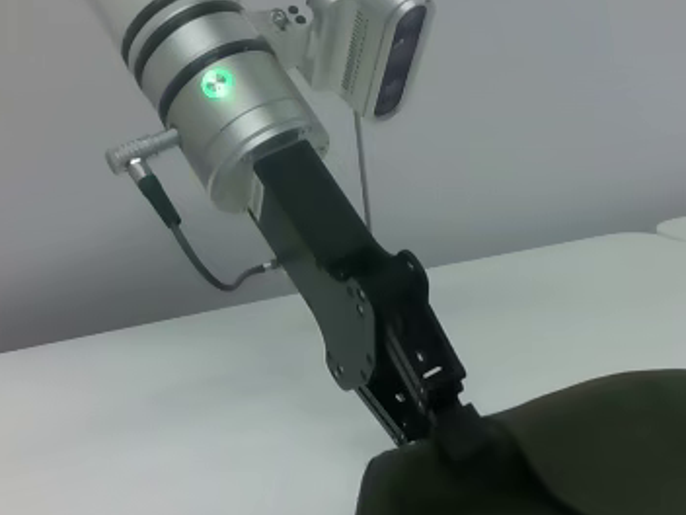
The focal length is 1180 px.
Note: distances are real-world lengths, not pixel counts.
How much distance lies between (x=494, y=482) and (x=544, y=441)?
0.111 feet

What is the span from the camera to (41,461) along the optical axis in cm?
58.6

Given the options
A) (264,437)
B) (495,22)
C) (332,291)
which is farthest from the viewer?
(495,22)

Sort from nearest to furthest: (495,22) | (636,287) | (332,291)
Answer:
(332,291)
(636,287)
(495,22)

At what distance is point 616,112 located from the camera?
3.116 feet

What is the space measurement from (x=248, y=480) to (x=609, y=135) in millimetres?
529

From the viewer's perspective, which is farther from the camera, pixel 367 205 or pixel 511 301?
pixel 367 205

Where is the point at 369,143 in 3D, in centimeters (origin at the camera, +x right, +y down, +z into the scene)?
(2.0, -8.7, 89.7)

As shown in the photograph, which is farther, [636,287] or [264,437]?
[636,287]

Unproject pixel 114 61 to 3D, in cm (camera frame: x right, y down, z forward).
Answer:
(-15.8, -13.6, 82.3)

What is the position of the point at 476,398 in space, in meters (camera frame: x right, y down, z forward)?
(0.069, 0.073, 0.603)

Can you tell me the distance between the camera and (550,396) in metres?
0.53

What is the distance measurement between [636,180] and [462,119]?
0.16m

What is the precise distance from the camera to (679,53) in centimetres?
95.3

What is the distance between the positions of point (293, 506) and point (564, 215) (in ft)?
1.69

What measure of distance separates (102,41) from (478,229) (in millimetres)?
324

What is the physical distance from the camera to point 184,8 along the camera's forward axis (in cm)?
51.3

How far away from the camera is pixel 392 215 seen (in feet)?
3.00

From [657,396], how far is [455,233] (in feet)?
1.36

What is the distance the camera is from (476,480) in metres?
0.48

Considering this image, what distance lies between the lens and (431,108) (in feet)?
2.97

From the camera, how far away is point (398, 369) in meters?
0.49

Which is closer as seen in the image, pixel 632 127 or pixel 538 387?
pixel 538 387
